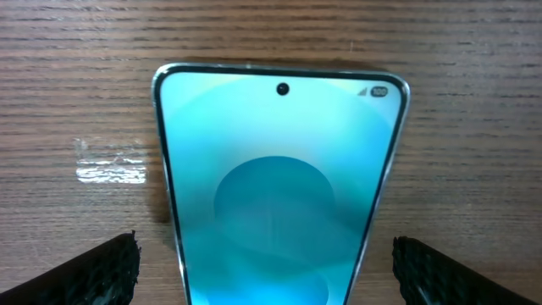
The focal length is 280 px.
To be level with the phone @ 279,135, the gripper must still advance 0.3 inches.
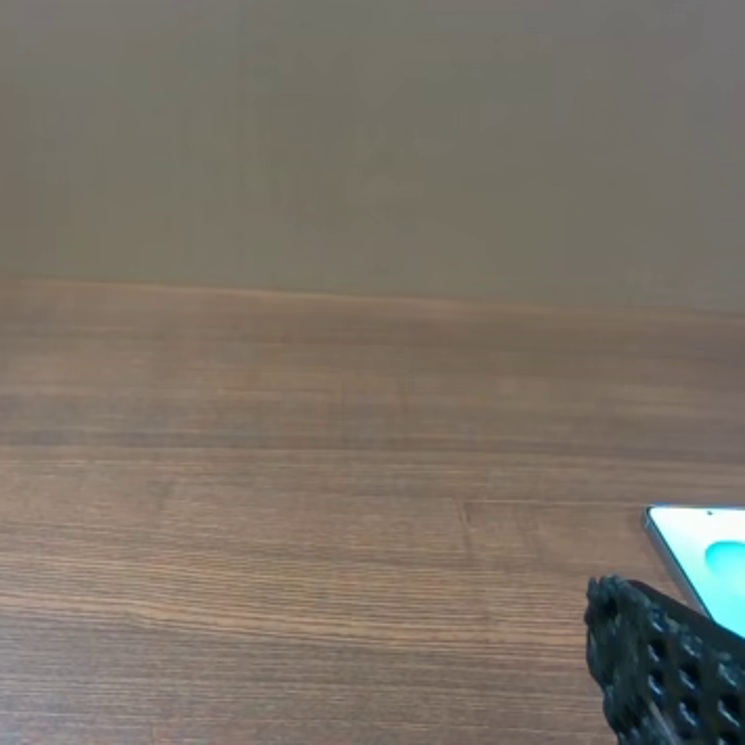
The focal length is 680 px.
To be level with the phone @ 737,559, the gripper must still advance 7.6 inches.
